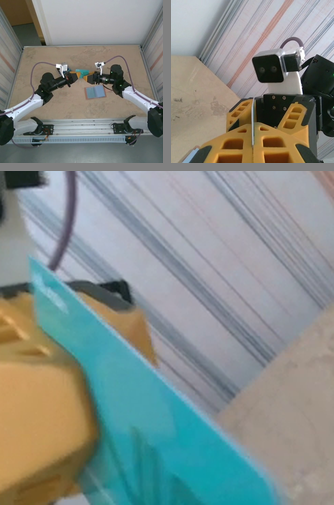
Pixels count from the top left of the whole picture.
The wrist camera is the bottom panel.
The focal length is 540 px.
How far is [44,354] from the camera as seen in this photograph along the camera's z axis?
111mm

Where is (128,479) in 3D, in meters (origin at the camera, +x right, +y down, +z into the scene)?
(-0.007, 0.026, 0.096)

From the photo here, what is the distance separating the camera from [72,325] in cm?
10.3

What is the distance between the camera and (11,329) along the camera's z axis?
125 mm

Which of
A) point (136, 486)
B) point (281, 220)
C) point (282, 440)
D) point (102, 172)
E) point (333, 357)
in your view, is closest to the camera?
point (136, 486)

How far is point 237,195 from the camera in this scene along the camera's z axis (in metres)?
0.704

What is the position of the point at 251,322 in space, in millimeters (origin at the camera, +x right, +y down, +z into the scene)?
(119, -21, 753)

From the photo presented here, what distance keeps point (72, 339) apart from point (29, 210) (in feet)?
1.985

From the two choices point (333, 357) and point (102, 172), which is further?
point (102, 172)

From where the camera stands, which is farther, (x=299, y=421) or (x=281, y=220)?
(x=281, y=220)

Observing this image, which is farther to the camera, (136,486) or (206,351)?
(206,351)

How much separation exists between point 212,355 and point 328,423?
0.862ft

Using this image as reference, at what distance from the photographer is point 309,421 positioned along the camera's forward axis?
1.804 ft

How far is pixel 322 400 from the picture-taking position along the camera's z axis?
0.558 meters

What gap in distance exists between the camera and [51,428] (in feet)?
0.337

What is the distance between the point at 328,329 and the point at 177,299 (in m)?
0.203

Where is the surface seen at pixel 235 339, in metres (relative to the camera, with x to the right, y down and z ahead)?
(0.097, 0.002, 0.756)

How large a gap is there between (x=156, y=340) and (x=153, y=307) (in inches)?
1.80

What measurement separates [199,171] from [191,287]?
0.146 meters

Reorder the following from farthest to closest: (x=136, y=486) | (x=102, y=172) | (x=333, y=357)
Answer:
(x=102, y=172), (x=333, y=357), (x=136, y=486)

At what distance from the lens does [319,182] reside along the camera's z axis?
713 mm

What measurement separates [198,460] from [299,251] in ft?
2.286

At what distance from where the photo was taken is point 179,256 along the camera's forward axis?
2.348ft
